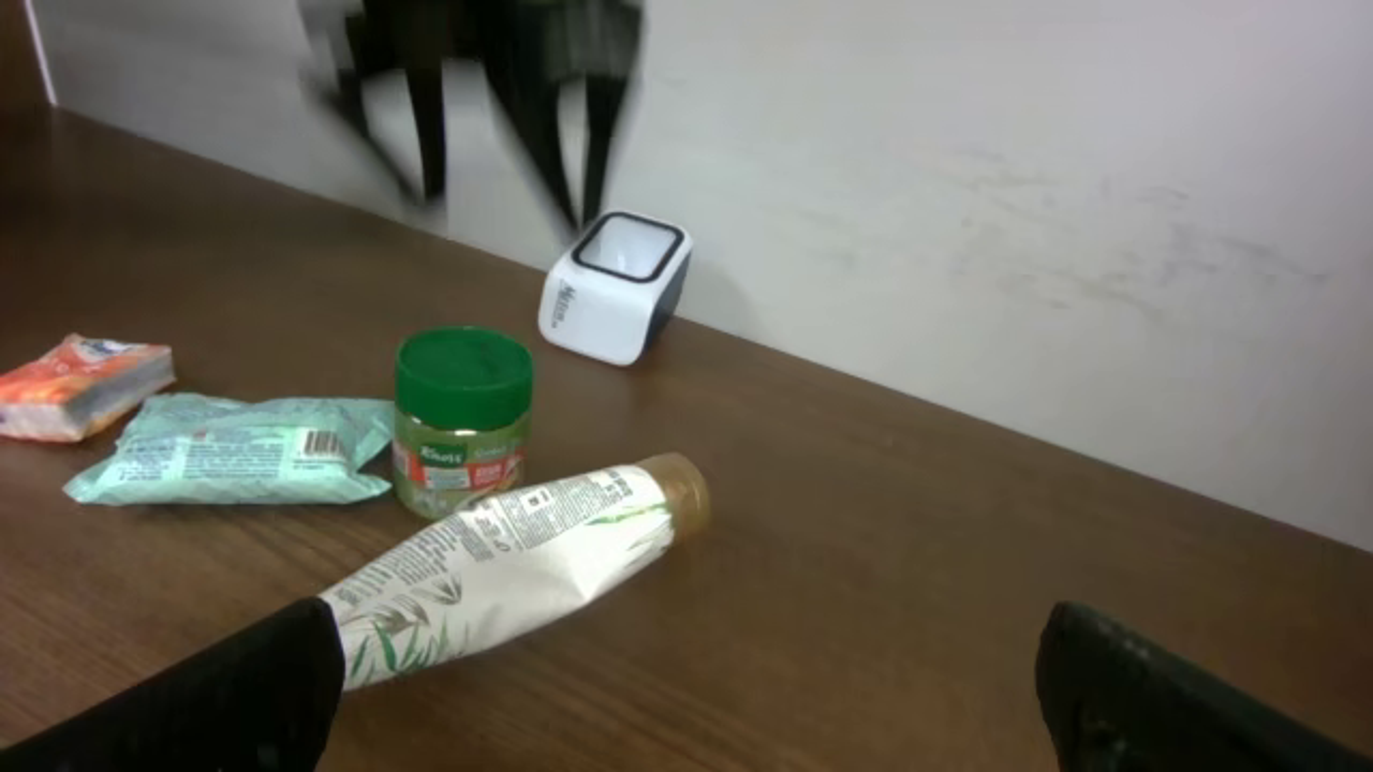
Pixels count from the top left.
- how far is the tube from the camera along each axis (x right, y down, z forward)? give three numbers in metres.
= (-0.065, 0.072, 0.302)
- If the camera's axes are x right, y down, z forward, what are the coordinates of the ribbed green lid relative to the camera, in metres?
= (-0.103, -0.007, 0.333)
